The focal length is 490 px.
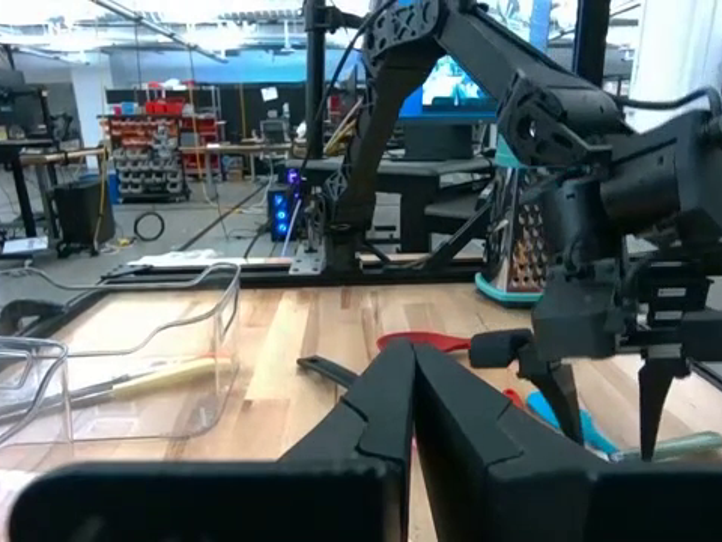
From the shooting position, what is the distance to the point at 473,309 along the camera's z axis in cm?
58.9

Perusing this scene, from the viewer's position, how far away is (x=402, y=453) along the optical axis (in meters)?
0.061

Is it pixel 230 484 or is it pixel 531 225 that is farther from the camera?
pixel 531 225

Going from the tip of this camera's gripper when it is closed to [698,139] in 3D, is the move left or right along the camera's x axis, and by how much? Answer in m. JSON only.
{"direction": "right", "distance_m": 0.178}

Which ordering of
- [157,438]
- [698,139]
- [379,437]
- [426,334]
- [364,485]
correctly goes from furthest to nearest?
[426,334] > [157,438] > [698,139] > [379,437] > [364,485]

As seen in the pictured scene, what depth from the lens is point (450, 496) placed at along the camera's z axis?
0.248ft

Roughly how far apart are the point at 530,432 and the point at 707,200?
0.271 metres

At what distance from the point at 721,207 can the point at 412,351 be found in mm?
264

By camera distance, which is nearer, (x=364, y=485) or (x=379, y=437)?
(x=364, y=485)

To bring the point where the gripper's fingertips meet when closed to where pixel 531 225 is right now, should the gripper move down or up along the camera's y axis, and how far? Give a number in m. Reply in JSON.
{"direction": "up", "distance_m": 0.076}

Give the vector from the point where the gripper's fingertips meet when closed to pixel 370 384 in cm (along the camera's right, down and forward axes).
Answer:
(-1.0, -0.1, -2.7)

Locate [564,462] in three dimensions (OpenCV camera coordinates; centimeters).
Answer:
(2.4, 2.3, 5.6)

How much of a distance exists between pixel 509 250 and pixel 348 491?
1.942 ft

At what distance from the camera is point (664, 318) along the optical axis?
0.300 meters

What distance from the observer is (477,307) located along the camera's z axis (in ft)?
1.942

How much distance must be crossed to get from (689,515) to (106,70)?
15.917ft

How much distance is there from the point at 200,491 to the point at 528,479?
1.34 inches

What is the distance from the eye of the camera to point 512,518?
53mm

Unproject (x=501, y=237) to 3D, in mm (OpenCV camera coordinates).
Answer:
(176, -42, 606)

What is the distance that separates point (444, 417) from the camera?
0.078 metres

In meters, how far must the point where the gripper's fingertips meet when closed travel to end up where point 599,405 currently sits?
0.371

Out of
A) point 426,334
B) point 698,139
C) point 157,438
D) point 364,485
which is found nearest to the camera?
point 364,485

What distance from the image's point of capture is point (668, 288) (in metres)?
0.300

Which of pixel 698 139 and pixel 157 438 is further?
pixel 157 438

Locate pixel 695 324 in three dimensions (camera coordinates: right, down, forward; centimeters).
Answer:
(20.5, 3.3, 29.3)

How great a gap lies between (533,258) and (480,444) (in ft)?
1.875

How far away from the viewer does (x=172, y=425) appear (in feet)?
1.279
